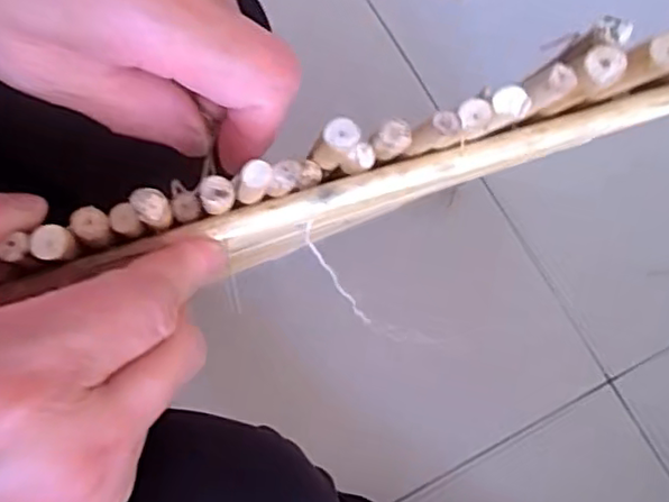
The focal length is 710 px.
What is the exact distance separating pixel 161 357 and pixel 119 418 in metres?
0.020

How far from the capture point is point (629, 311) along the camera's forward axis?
2.282 ft

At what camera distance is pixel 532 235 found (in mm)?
723

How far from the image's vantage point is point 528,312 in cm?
69.8

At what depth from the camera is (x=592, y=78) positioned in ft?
0.658

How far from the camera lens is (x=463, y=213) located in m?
0.718

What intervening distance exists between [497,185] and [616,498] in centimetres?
31.7

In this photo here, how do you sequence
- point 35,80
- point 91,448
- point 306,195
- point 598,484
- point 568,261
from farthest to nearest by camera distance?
point 568,261
point 598,484
point 306,195
point 35,80
point 91,448

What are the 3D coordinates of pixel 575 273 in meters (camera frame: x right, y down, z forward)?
(0.241, 0.023, 0.713)

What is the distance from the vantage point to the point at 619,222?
0.727m

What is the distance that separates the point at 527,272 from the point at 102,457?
60.6 cm

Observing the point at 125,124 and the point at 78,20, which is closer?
the point at 78,20

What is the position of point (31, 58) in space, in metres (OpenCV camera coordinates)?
(-0.076, -0.048, 0.181)

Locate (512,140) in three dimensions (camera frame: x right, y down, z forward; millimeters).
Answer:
(56, -35, 226)

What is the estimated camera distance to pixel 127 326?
168 mm

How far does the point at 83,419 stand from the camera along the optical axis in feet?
0.507

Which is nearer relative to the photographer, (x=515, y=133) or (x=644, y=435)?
(x=515, y=133)

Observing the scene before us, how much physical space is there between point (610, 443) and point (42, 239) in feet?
1.956

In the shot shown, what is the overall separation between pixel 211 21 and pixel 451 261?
1.818ft

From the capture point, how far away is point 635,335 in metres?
0.686

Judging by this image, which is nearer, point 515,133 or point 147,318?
point 147,318

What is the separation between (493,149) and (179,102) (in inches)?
3.82

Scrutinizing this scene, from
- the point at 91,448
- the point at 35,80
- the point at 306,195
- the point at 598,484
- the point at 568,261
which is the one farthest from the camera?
the point at 568,261
